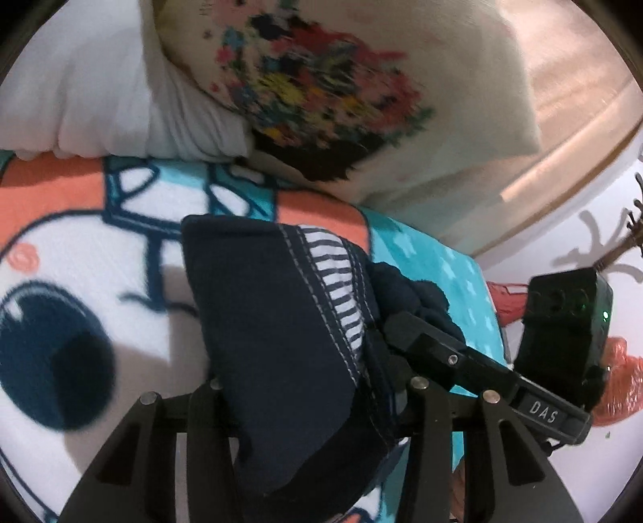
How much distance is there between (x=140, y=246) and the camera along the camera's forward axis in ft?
0.448

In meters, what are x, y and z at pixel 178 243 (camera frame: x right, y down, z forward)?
(-0.101, -0.019, 0.156)

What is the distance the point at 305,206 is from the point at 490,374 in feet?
0.731

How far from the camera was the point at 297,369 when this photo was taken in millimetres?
89

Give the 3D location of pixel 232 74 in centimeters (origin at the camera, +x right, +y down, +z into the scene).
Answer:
(-5.8, -13.0, 11.8)

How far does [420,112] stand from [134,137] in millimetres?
209

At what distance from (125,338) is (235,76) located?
179 mm

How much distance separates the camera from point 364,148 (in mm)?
181

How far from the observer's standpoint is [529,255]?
86.7 centimetres

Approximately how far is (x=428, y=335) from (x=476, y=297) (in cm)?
52.1

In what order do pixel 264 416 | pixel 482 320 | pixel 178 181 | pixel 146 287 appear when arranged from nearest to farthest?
pixel 264 416 < pixel 146 287 < pixel 178 181 < pixel 482 320

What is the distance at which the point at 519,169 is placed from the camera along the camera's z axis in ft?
0.898

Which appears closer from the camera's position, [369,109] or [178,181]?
[369,109]

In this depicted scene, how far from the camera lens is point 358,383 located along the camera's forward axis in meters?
0.094

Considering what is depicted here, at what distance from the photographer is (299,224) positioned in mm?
237

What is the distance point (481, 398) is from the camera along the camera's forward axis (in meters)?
0.066

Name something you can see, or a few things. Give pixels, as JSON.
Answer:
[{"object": "cartoon blanket", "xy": [80, 249]}, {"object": "white pillow", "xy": [101, 96]}, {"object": "pale wall", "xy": [583, 225]}, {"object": "pants", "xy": [277, 322]}]

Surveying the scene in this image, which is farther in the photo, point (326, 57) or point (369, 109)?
point (369, 109)
